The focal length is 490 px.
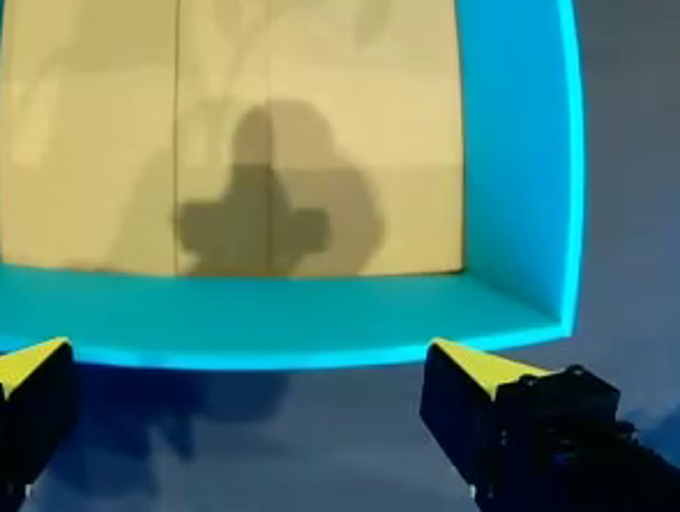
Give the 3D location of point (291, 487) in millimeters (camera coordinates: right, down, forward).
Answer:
(-33, 203, 391)

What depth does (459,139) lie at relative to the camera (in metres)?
0.355

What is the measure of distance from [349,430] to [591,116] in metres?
0.333

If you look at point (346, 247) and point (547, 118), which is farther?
point (346, 247)

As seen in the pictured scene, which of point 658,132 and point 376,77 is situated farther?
point 658,132

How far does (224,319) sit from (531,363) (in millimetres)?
286

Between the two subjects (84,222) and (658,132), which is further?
(658,132)

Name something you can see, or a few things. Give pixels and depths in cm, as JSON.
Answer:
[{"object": "bare cardboard floor", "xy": [236, 86], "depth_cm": 31.6}]

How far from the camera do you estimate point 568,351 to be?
417mm

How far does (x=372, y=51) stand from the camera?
1.080 feet

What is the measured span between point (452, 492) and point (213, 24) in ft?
1.493

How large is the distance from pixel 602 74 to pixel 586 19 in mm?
51

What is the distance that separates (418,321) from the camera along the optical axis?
10.30 inches

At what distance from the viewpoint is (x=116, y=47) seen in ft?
0.965

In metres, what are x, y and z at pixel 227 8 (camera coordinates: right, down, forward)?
(-0.076, -0.173, 0.304)

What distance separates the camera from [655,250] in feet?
1.379

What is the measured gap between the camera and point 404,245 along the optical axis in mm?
360

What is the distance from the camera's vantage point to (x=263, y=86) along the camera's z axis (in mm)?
320
